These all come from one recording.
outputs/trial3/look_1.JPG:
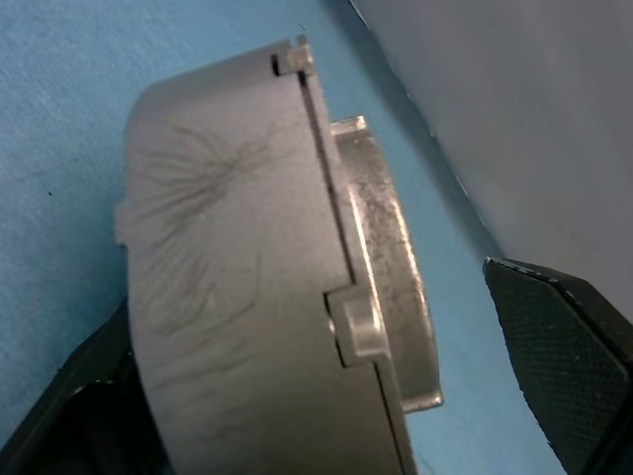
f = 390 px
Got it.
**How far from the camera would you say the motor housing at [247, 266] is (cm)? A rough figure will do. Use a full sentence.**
From the viewpoint of this photo, the motor housing at [247, 266] is 6 cm away.

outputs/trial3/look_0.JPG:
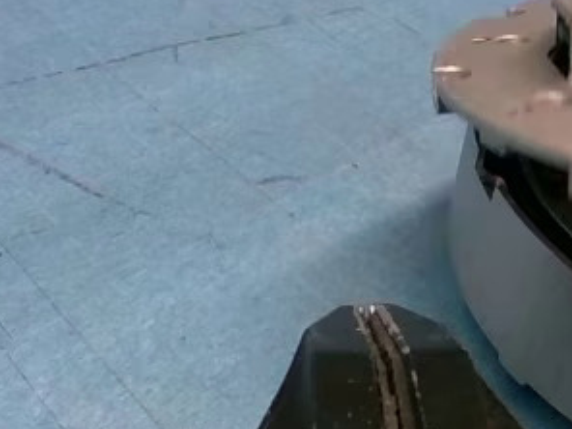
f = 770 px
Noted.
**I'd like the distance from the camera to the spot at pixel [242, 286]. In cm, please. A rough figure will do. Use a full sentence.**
The camera depth at the spot at pixel [242, 286] is 14 cm.

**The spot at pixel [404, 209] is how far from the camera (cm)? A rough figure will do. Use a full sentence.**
The estimated depth of the spot at pixel [404, 209] from the camera is 15 cm.

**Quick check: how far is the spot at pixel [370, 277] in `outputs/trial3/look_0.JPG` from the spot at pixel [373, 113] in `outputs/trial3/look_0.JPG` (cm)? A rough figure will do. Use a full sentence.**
The vector from the spot at pixel [370, 277] in `outputs/trial3/look_0.JPG` to the spot at pixel [373, 113] in `outputs/trial3/look_0.JPG` has a length of 5 cm.

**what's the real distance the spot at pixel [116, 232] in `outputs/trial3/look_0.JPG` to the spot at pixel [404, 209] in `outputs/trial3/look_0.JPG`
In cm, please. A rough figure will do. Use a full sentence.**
Measured point to point, the spot at pixel [116, 232] in `outputs/trial3/look_0.JPG` and the spot at pixel [404, 209] in `outputs/trial3/look_0.JPG` are 6 cm apart.

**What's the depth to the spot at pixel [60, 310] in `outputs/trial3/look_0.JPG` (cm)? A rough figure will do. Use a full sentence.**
The spot at pixel [60, 310] in `outputs/trial3/look_0.JPG` lies at roughly 13 cm from the camera.

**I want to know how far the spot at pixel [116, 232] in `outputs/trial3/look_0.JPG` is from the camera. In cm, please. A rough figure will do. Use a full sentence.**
The camera's distance to the spot at pixel [116, 232] in `outputs/trial3/look_0.JPG` comes out to 14 cm.

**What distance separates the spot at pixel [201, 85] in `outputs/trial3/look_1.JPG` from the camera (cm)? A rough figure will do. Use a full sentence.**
The spot at pixel [201, 85] in `outputs/trial3/look_1.JPG` lies at roughly 7 cm from the camera.

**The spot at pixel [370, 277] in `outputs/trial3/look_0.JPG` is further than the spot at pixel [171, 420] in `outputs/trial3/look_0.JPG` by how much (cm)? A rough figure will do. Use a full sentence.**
With the spot at pixel [171, 420] in `outputs/trial3/look_0.JPG` set to zero depth, the spot at pixel [370, 277] in `outputs/trial3/look_0.JPG` sits at 2 cm.

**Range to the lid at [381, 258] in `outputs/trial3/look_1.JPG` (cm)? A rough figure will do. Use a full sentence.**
The distance from the camera to the lid at [381, 258] in `outputs/trial3/look_1.JPG` is 6 cm.

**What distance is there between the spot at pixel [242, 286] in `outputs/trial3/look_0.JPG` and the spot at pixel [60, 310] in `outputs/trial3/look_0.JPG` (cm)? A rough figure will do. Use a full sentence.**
The distance separating the spot at pixel [242, 286] in `outputs/trial3/look_0.JPG` and the spot at pixel [60, 310] in `outputs/trial3/look_0.JPG` is roughly 3 cm.

